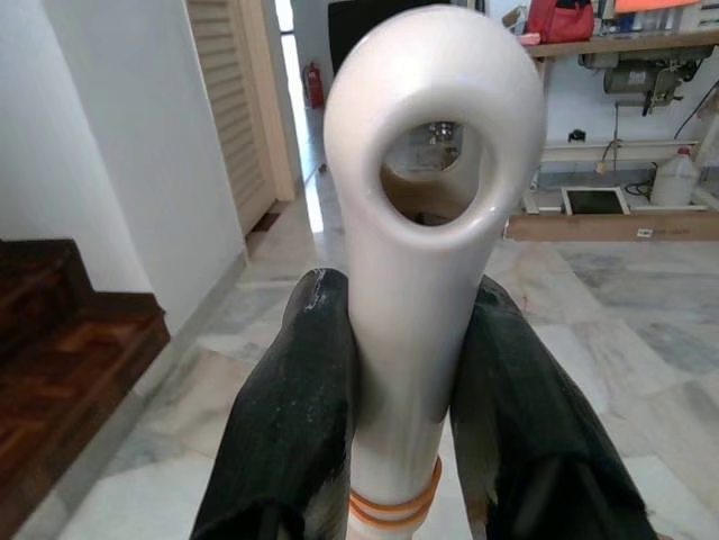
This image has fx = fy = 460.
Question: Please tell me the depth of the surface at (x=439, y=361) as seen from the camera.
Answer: 7.6 cm.

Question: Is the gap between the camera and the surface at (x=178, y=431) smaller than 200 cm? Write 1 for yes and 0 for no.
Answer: 1

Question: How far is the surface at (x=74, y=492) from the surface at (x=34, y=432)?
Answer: 14.2 cm.

